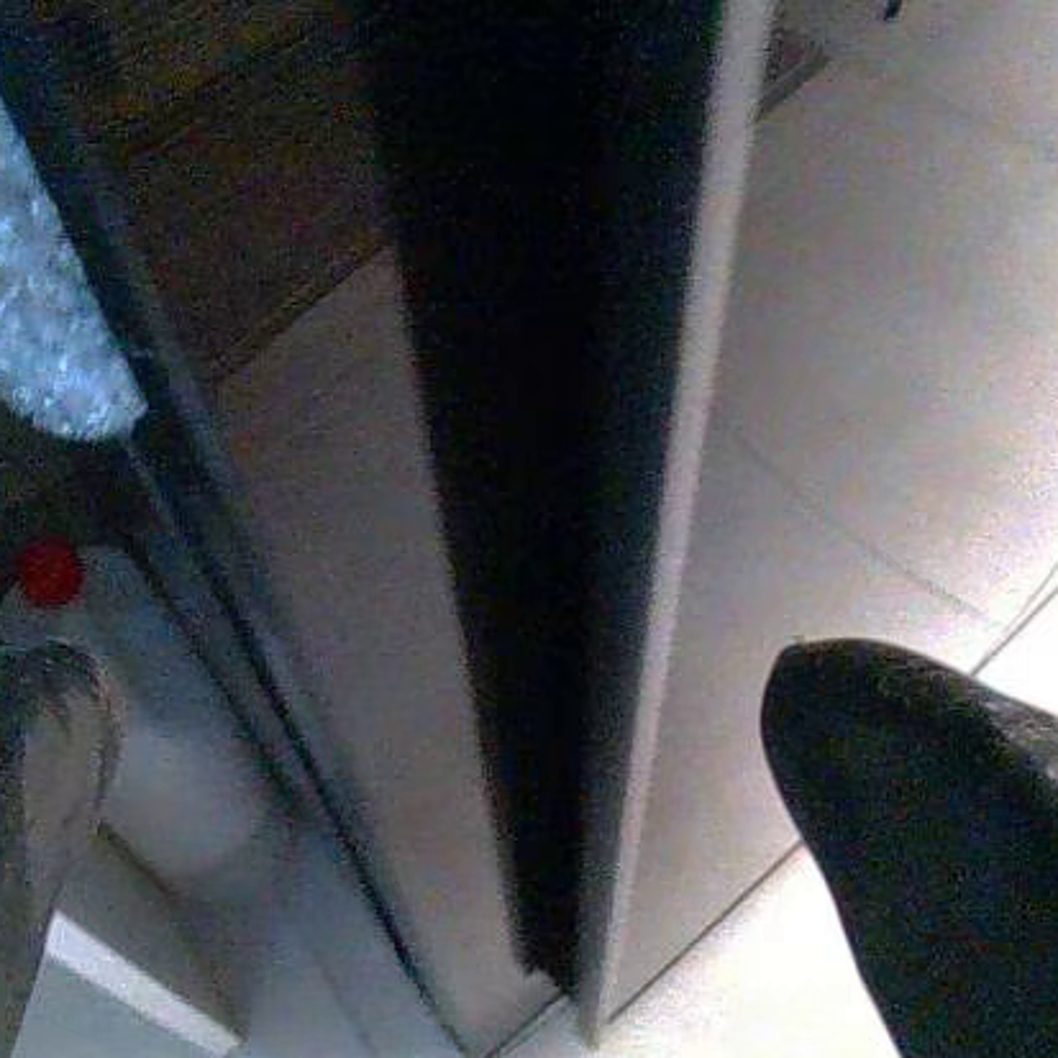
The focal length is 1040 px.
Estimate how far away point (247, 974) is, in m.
0.78
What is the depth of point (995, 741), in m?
0.07
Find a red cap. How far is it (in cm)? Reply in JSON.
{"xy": [47, 564], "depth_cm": 56.0}
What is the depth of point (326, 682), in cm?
24.9
